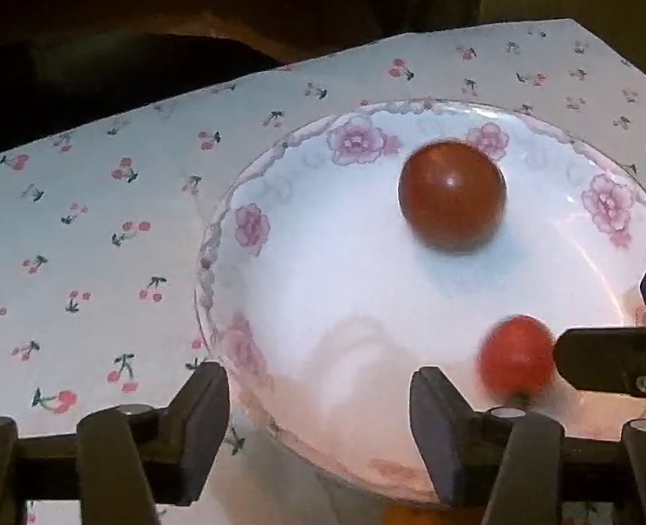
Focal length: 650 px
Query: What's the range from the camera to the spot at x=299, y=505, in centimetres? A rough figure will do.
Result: 20 centimetres.
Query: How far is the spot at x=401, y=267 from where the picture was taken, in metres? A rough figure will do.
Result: 0.26 metres.
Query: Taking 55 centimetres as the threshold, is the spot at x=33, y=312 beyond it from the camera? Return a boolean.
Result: False
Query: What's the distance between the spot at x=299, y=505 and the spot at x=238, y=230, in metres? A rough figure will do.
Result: 0.10 metres.
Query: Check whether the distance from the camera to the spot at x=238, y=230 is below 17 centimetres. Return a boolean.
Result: False
